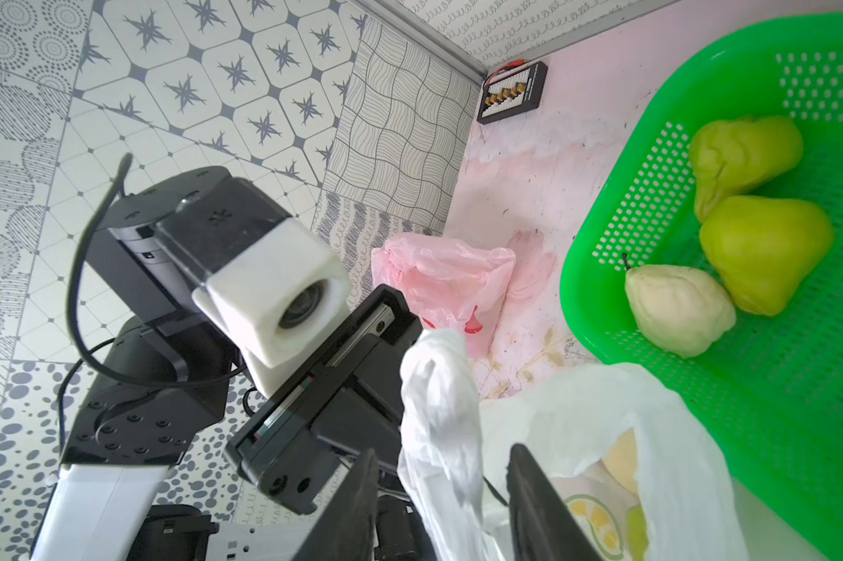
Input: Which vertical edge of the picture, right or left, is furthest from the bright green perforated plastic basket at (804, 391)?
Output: left
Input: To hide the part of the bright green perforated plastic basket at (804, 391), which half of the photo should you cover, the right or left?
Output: right
